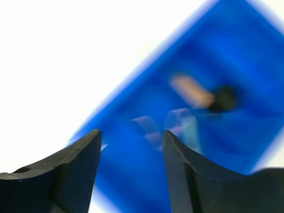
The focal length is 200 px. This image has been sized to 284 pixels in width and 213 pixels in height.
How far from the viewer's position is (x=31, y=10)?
13.20 inches

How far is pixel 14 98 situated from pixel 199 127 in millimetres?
301

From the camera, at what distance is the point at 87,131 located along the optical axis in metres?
0.238

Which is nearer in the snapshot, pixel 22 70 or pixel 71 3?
pixel 22 70

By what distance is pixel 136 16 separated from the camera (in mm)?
358

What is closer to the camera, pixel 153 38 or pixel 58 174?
pixel 58 174

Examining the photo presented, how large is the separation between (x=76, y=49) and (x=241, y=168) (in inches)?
12.16

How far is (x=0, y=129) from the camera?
11.80 inches

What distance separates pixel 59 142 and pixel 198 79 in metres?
0.253

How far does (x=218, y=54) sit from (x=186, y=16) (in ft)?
0.301

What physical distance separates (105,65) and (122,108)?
79 mm

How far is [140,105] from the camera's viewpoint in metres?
0.330

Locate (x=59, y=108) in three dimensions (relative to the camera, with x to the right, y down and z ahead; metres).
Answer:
(-0.132, 0.003, 0.316)

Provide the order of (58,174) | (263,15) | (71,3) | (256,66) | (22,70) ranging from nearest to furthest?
(58,174), (263,15), (22,70), (71,3), (256,66)

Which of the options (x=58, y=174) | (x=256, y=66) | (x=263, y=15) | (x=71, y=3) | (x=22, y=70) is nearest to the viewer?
(x=58, y=174)

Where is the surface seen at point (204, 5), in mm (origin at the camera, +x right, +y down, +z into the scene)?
(118, -192, 381)

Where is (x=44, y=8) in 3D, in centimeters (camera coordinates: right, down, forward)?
(-16.8, -16.8, 33.9)

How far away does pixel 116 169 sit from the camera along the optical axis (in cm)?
31.1

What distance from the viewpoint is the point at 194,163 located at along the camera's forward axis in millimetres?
85

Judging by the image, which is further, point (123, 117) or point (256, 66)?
point (256, 66)

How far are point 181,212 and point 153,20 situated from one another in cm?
34.2

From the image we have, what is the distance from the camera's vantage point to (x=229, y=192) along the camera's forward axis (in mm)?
45

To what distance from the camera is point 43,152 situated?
0.303m
